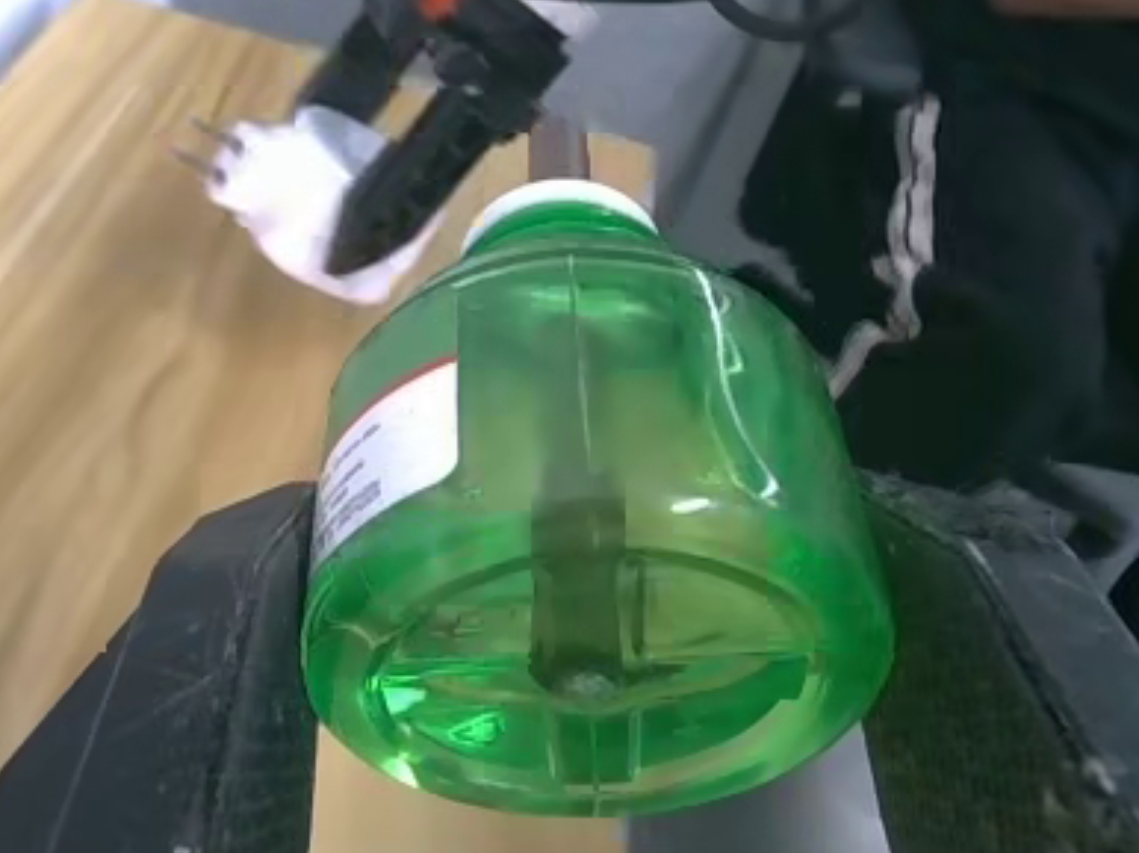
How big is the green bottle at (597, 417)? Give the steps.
Physical span ≈ 5.8 cm
Endpoints: (597, 187), (597, 813)
Span in pixels = 813 − 187 = 626 px
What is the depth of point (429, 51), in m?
0.316
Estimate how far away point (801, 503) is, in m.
0.079
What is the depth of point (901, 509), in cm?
8.5
